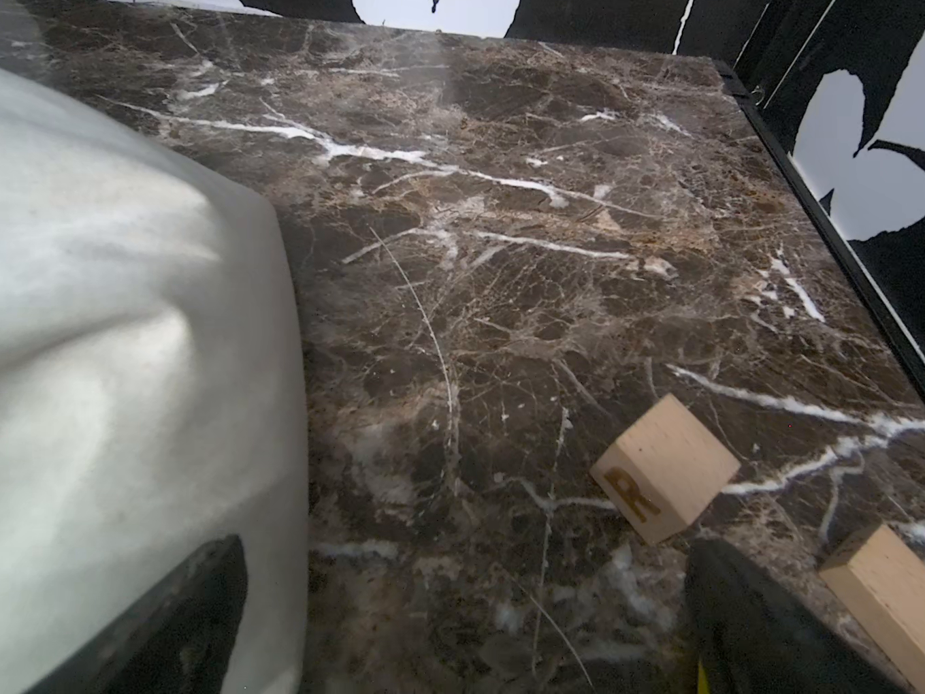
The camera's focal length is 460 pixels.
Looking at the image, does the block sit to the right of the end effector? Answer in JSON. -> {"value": true}
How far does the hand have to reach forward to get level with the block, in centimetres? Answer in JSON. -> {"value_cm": 4.7}
